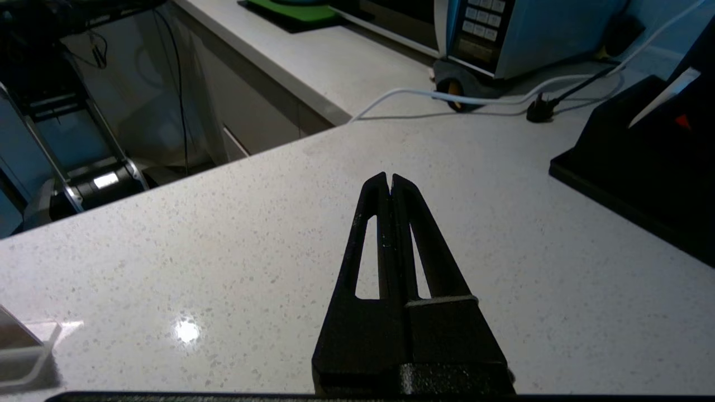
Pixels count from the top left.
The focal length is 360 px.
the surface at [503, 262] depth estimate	13.3 in
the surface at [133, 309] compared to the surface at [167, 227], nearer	the surface at [133, 309]
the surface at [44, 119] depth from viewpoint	38.2 in
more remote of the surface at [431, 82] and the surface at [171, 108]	the surface at [171, 108]
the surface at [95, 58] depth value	43.9 in
